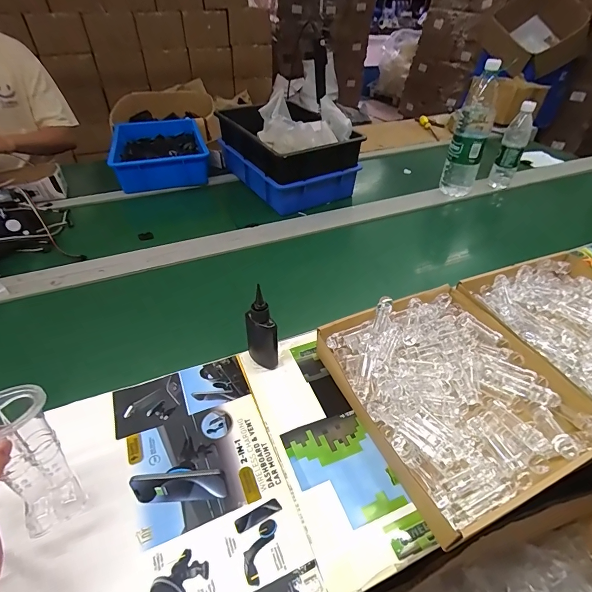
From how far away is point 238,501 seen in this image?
409 millimetres

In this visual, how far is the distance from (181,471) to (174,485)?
0.02 meters

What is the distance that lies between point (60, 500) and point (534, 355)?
0.61m

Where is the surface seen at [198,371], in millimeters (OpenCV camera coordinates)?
(-149, 116, 546)

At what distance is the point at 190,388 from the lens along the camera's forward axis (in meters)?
0.52

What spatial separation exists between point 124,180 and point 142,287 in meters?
0.41

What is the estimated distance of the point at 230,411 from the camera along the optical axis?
19.56 inches

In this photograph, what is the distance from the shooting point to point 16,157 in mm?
1137

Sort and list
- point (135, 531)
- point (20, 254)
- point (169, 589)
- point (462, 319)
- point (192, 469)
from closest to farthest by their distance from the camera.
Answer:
point (169, 589) < point (135, 531) < point (192, 469) < point (462, 319) < point (20, 254)

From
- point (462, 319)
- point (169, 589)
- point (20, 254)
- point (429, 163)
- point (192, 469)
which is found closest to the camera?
point (169, 589)

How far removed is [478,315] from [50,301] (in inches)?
31.98

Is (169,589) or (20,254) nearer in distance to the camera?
(169,589)

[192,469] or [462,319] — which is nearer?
[192,469]

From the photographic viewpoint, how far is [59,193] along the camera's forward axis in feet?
3.20

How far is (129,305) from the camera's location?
0.80 meters

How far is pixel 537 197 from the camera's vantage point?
1.16 metres

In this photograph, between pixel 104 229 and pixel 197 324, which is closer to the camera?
pixel 197 324

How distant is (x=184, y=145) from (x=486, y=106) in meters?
0.93

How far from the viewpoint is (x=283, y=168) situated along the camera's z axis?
2.914 ft

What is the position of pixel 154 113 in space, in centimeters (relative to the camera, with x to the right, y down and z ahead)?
(-66.2, -85.6, 167.0)

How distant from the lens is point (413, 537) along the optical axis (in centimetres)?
38.8

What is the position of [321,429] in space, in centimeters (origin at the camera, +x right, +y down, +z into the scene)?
(3.4, 17.9, 47.8)

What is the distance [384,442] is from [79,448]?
0.39 m
